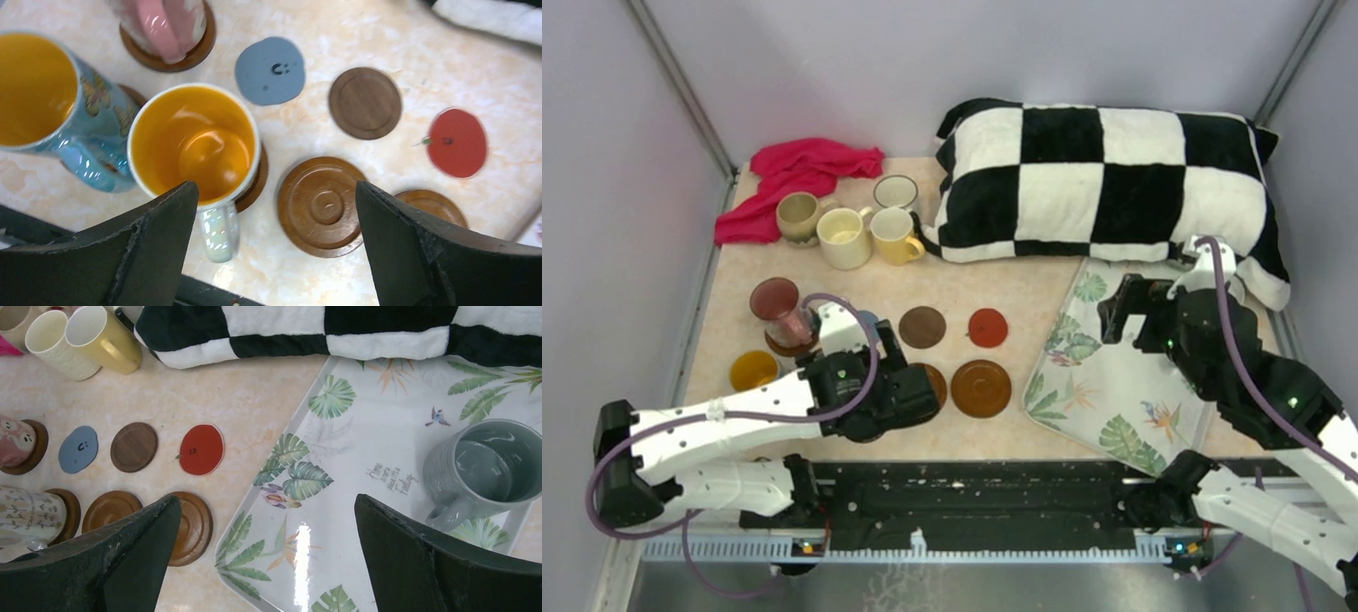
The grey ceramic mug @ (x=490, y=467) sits 35.3 centimeters from the camera.
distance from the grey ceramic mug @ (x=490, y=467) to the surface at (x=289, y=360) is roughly 31.9 centimeters
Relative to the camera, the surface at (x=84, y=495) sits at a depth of 50.4 centimeters.
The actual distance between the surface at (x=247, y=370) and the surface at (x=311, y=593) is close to 35.5 centimeters.
